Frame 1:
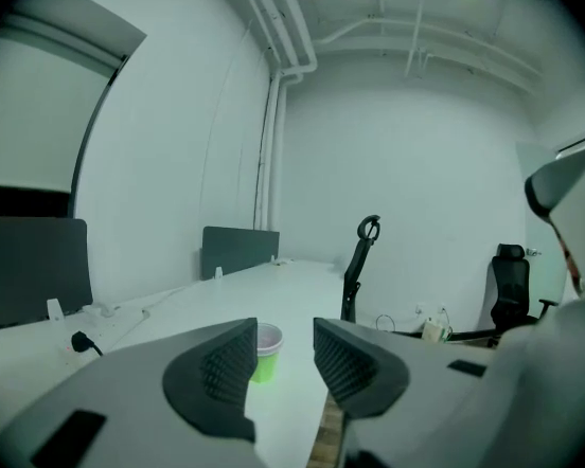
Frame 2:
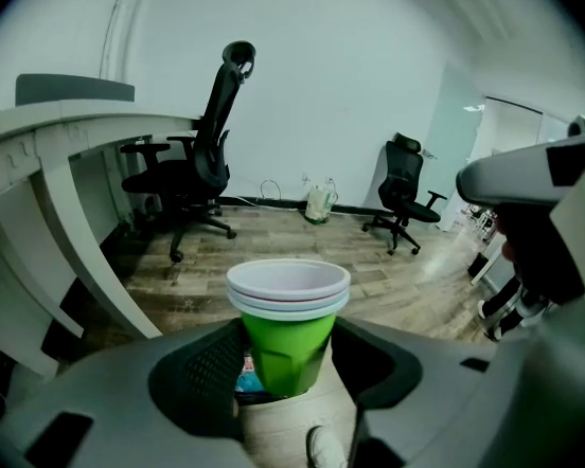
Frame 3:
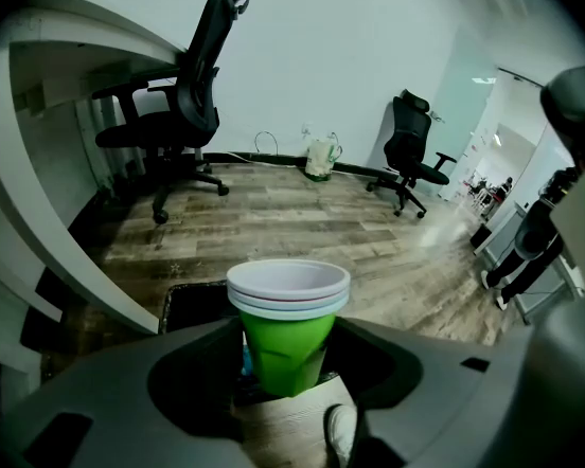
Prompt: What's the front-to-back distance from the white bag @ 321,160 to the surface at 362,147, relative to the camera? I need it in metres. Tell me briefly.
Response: Approximately 0.31 m.

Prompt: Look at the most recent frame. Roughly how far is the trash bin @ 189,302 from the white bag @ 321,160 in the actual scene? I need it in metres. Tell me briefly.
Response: approx 1.28 m

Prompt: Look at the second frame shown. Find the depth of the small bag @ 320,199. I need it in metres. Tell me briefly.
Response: Approximately 1.39 m.

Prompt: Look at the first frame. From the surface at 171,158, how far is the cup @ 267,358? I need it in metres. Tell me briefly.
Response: Roughly 0.76 m.

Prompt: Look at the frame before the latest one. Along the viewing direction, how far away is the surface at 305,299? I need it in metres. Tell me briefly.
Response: Somewhere near 0.06 m.

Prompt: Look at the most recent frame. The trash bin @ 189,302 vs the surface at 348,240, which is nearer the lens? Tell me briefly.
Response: Should be the trash bin @ 189,302.

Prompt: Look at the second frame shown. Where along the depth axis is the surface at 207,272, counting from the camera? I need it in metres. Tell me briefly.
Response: 0.80 m or so.

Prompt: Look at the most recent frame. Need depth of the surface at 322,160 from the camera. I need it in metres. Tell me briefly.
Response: Roughly 1.22 m.

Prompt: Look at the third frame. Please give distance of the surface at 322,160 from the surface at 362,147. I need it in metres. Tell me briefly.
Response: It's about 0.69 m.

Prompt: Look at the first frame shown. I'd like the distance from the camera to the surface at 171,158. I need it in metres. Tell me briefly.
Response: Somewhere near 0.53 m.

